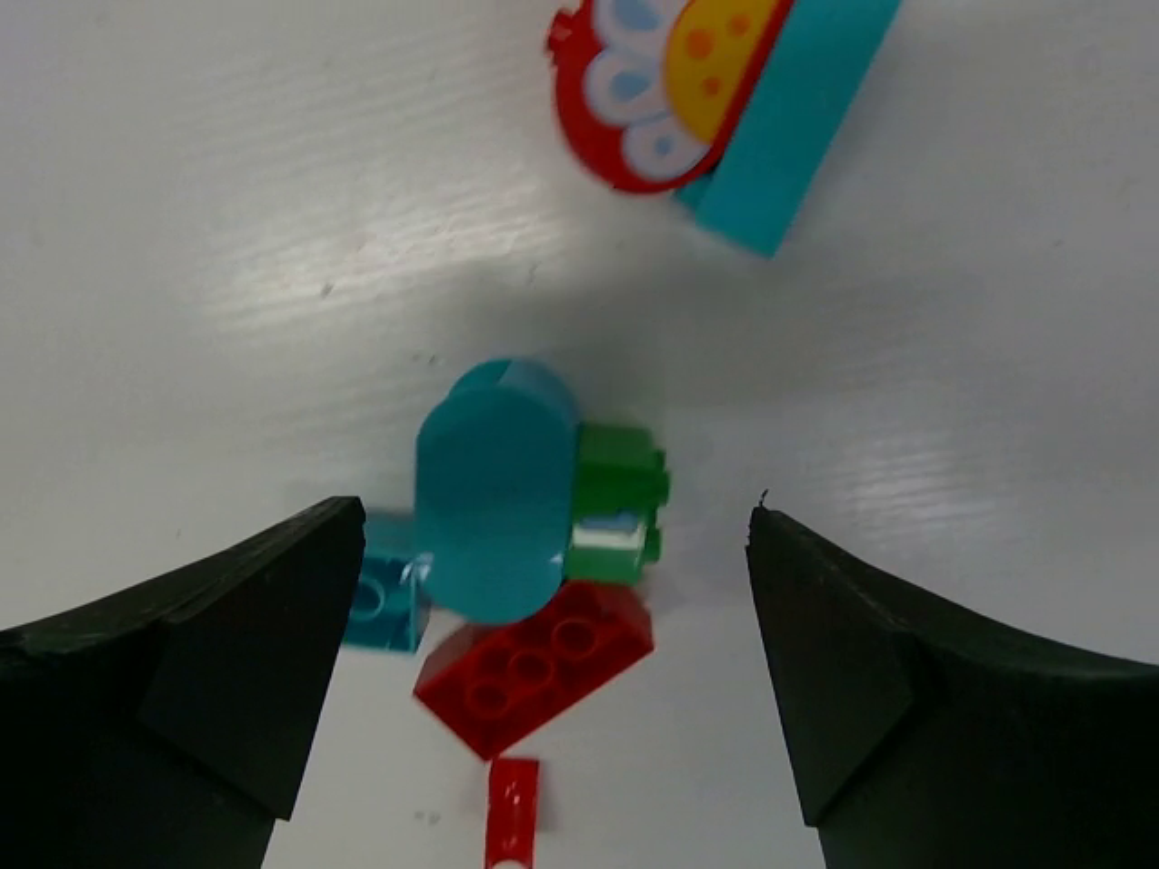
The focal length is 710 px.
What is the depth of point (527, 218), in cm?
18.2
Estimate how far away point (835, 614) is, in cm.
9.7
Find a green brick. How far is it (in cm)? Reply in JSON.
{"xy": [622, 506], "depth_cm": 17.2}
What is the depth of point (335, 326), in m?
0.192
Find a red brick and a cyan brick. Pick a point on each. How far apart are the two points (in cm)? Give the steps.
Red brick: pixel (538, 667), depth ~ 19.9 cm
Cyan brick: pixel (788, 129), depth ~ 14.5 cm
Difference across the image ~ 13.8 cm
Depth difference = 19.9 - 14.5 = 5.4 cm
Distance = sqrt(difference across the image**2 + depth difference**2) = sqrt(13.8**2 + 5.4**2) = 14.8 cm
